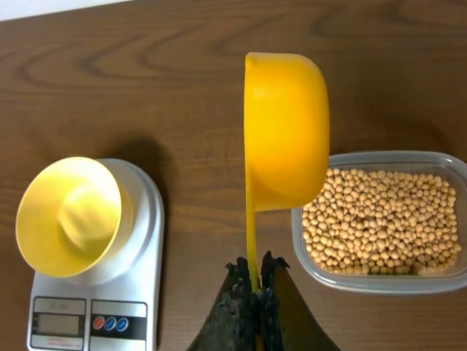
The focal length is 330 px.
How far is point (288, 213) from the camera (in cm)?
37.2
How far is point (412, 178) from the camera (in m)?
0.315
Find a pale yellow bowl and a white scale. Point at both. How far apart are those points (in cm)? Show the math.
Pale yellow bowl: at (74, 216), depth ≈ 37.3 cm
White scale: at (92, 317), depth ≈ 35.9 cm
Difference in the image plane ≈ 11.2 cm
Depth difference = 37.3 - 35.9 = 1.4 cm
Straight-line distance = √(difference in the image plane² + depth difference²) = √(11.2² + 1.4²) = 11.3 cm
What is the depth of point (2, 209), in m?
0.441
